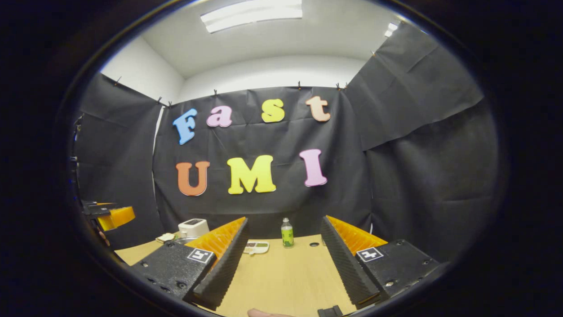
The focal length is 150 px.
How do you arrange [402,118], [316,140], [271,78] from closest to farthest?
[402,118] < [316,140] < [271,78]

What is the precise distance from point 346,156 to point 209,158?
1.078 meters

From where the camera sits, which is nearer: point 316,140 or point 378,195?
point 378,195

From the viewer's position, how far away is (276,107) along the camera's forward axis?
1.192 m

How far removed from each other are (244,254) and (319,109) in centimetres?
131.3

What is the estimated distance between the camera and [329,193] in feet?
3.274

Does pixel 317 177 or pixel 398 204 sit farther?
pixel 317 177

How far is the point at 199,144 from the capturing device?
108.5 centimetres

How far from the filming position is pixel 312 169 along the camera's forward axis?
1.035m

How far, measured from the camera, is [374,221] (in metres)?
0.831

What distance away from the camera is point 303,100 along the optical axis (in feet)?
3.950

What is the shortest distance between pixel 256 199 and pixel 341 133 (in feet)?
2.897

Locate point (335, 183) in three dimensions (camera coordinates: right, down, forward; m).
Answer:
(0.405, 0.207, 1.010)

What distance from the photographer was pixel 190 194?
37.31 inches

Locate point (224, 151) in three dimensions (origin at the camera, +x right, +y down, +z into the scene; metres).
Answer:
(-0.452, -0.063, 1.086)

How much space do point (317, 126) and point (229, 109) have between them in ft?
2.622

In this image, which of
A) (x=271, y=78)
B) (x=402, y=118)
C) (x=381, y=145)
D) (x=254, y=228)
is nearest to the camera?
(x=402, y=118)

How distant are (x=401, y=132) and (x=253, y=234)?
1.254 meters

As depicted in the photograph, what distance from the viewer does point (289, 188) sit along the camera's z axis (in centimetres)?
101.7

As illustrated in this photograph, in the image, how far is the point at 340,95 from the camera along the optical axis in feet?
3.891

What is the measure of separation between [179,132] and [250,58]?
2.058m

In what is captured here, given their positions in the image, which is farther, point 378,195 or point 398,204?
point 378,195

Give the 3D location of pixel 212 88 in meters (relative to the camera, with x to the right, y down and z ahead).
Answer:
(-1.063, -1.241, 1.817)
